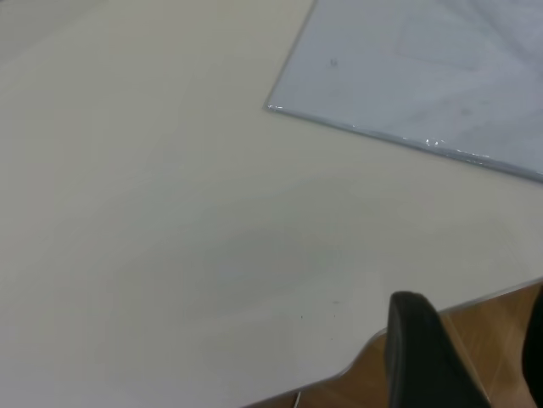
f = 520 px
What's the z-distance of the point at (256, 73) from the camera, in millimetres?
607 millimetres

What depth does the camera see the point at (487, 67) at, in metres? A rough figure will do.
0.58 metres

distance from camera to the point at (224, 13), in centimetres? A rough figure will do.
65 centimetres

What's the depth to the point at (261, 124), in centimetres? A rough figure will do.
57 centimetres

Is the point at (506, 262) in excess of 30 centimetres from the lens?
Yep

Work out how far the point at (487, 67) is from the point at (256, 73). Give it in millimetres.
257 millimetres

